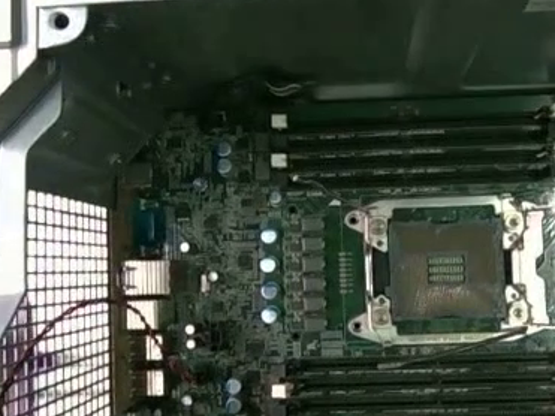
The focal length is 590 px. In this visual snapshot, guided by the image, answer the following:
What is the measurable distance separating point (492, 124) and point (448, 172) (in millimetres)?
34

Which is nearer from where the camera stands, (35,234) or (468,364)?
(35,234)

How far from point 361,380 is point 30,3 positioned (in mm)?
220

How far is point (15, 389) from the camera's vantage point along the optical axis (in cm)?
20.6

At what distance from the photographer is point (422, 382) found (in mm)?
293

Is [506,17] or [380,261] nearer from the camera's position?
[506,17]

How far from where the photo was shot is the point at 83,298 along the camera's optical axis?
0.853ft

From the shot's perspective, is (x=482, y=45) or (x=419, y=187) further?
(x=419, y=187)

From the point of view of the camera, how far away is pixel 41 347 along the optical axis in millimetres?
225

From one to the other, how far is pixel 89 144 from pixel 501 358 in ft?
0.71

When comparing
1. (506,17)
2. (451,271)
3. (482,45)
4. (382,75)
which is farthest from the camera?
(451,271)

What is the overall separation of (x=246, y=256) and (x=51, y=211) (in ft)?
0.35

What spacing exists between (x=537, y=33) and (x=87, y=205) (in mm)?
202

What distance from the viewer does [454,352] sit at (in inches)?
11.48

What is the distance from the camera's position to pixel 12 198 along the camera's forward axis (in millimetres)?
193

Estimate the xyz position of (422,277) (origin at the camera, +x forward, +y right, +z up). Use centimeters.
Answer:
(29.7, 7.5, -3.6)

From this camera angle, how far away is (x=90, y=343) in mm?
263

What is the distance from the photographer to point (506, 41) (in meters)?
0.23

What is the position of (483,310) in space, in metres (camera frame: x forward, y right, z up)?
(0.290, 0.105, -0.052)

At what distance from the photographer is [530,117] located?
0.30m

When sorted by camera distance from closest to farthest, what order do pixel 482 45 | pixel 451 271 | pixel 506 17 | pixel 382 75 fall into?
pixel 506 17
pixel 482 45
pixel 382 75
pixel 451 271

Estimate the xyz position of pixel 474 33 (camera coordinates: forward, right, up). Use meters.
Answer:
(0.226, 0.077, 0.068)

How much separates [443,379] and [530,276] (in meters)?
0.07
